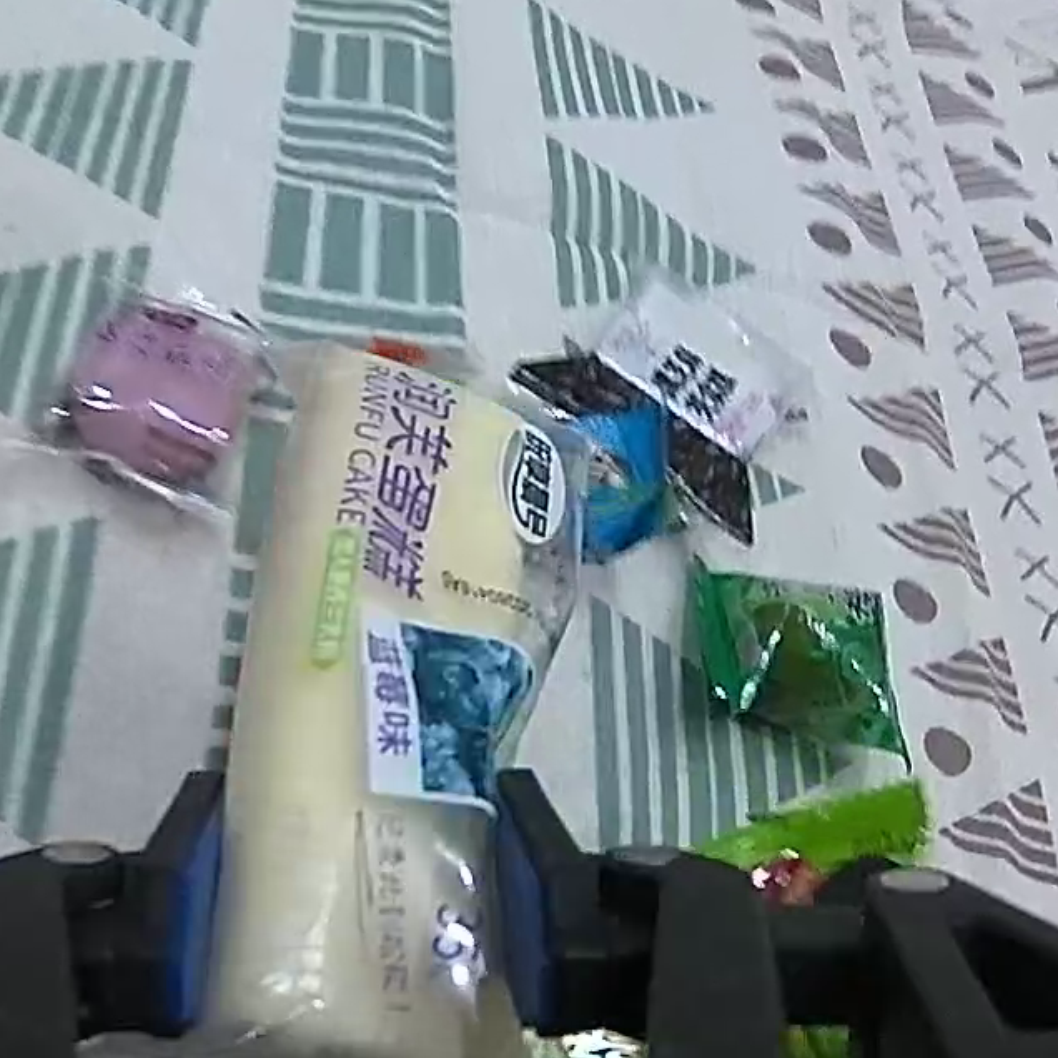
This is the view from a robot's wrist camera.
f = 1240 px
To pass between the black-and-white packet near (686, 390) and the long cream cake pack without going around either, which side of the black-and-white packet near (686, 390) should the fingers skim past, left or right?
left
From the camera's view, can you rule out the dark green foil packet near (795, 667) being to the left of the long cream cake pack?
yes
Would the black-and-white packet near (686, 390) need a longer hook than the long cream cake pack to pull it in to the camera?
yes
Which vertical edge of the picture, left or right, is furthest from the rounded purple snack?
right
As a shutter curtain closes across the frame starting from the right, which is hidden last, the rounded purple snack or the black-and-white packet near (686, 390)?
the rounded purple snack
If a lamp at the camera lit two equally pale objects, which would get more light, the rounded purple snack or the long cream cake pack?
the long cream cake pack
